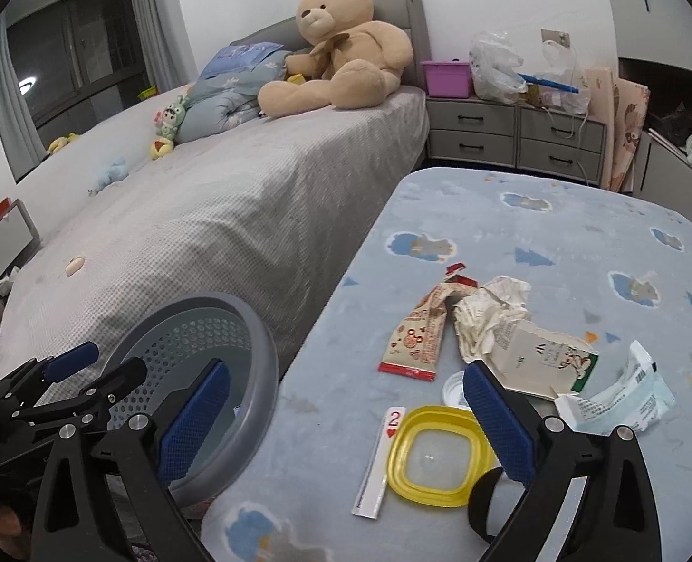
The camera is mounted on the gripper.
| depth at point (155, 386) | 34 cm. |
| camera-to-point (304, 79) distance | 134 cm. |
| Euclidean distance point (155, 386) to point (431, 206) | 50 cm. |
